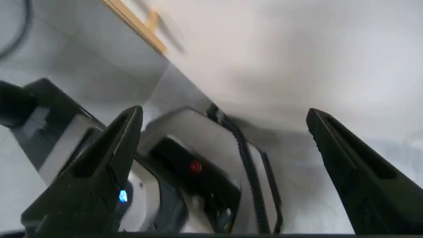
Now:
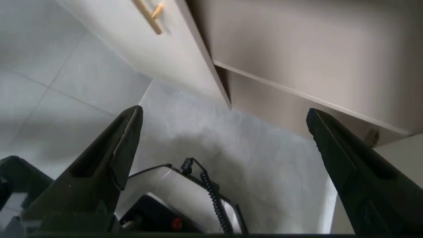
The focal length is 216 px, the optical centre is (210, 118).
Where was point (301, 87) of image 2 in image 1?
out of view
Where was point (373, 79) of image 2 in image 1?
out of view
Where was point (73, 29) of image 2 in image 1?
out of view
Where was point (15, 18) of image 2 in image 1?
out of view
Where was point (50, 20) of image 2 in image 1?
out of view
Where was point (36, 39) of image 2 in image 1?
out of view
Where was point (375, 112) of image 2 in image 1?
out of view
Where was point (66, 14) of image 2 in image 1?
out of view
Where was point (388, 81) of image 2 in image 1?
out of view
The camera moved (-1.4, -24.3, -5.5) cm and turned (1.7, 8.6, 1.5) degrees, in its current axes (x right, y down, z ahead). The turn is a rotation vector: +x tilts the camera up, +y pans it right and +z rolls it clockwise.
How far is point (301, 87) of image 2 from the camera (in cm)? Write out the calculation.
Same point in image 1: out of view, so can't triangulate
Estimated depth: about 42.6 cm
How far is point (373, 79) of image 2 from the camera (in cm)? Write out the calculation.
Same point in image 1: out of view, so can't triangulate
Estimated depth: about 39.5 cm
